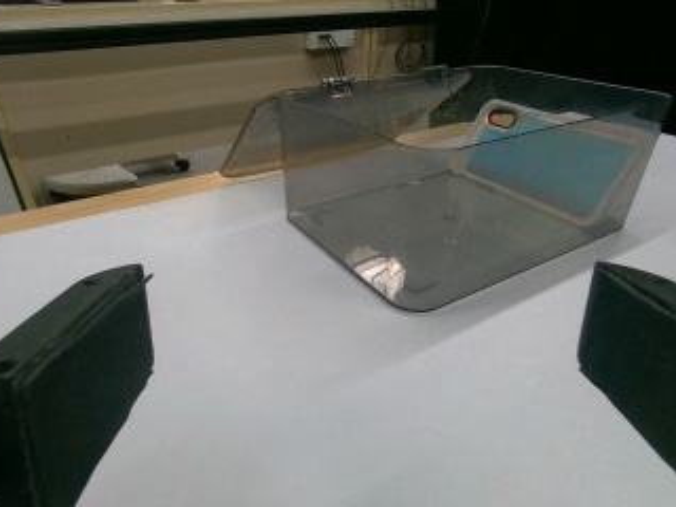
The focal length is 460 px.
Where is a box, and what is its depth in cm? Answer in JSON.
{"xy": [459, 199], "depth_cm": 23.3}
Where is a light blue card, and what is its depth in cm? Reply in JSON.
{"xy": [554, 163], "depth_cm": 26.1}
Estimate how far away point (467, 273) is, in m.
0.267
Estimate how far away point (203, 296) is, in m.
0.284
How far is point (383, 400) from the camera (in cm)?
21.1
